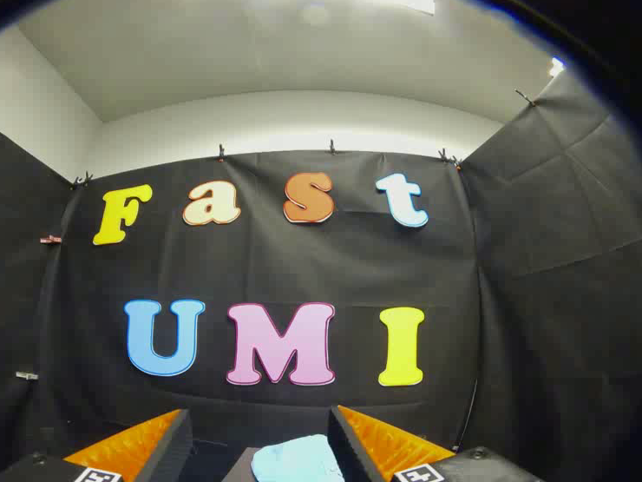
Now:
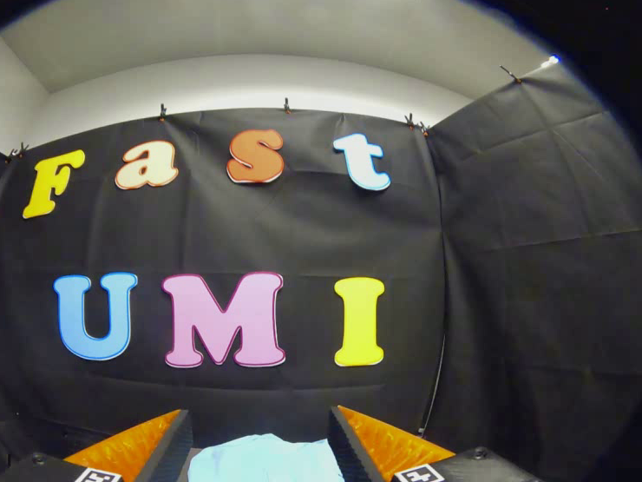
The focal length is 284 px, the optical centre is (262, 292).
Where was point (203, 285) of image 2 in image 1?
[264, 313]
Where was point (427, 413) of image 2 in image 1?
[462, 430]
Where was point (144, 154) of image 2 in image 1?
[208, 192]
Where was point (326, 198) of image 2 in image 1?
[372, 235]
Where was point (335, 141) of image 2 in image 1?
[377, 182]
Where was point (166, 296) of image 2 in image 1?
[230, 322]
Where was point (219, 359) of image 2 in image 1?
[275, 378]
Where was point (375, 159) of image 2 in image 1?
[413, 197]
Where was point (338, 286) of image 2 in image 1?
[383, 315]
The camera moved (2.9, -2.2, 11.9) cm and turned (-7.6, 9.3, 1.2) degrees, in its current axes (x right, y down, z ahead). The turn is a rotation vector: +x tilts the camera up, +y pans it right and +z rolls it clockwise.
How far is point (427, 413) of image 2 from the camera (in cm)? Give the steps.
Match in image 1: (462, 430)
Lens distortion: too large to triangulate
Depth by eye ≈ 81.2 cm
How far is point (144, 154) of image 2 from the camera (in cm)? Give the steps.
Match in image 1: (208, 192)
Lens distortion: too large to triangulate
Depth by eye ≈ 91.7 cm
